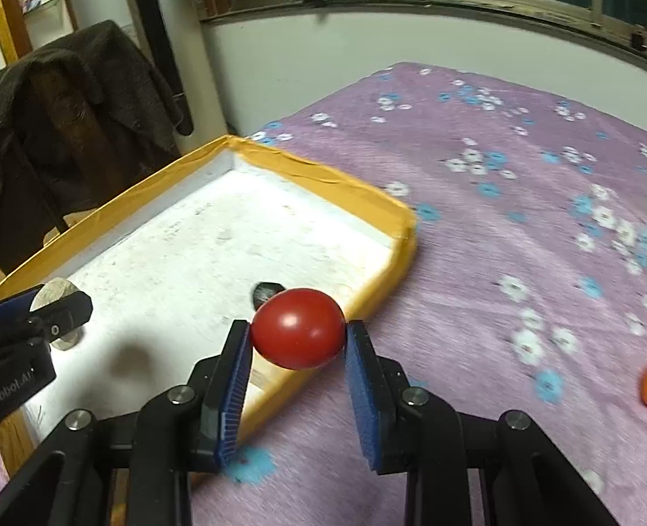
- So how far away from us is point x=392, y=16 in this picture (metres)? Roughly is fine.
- Roughly 1.05 metres
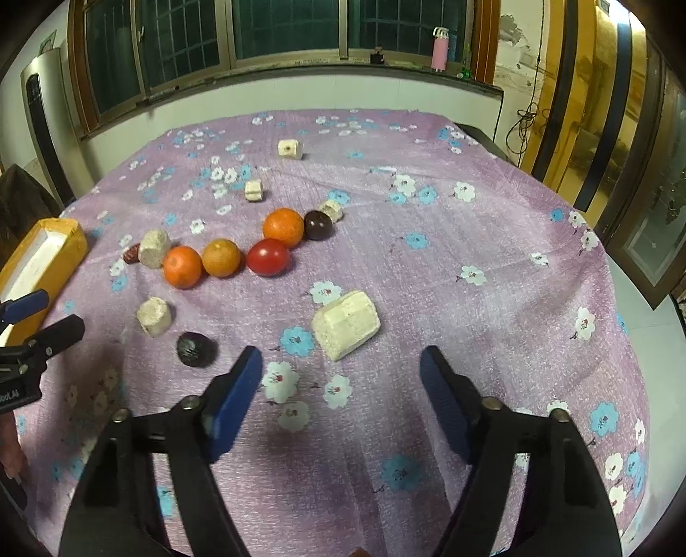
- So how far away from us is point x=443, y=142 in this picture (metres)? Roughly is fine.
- Roughly 0.34 metres
